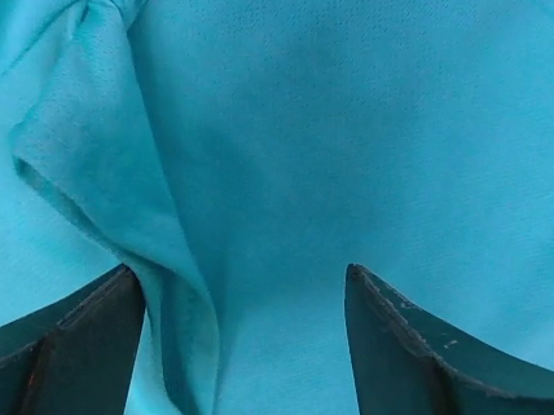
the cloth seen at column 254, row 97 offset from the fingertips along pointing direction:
5 centimeters
